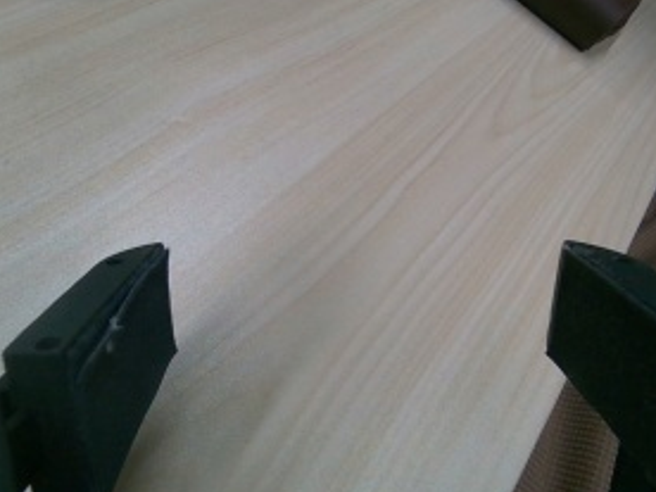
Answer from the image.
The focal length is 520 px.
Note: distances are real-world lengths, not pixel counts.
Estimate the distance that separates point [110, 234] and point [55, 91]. approximately 4.9 centimetres
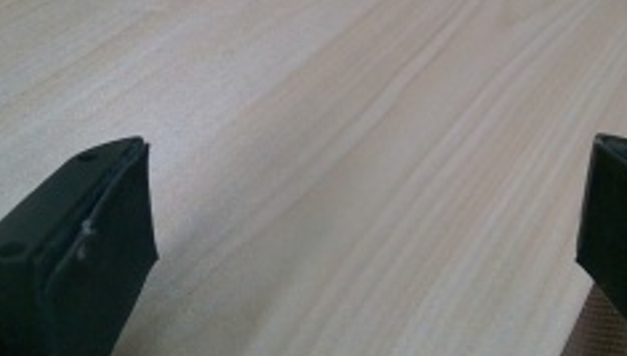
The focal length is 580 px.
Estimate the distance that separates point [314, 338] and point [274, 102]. approximately 6.4 centimetres
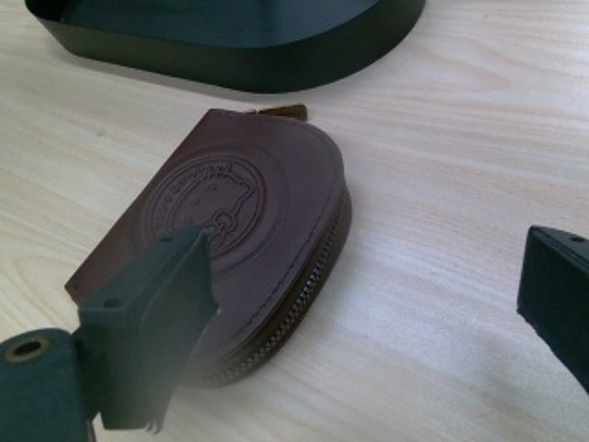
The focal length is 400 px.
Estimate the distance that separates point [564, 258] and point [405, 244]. approximately 7.9 centimetres
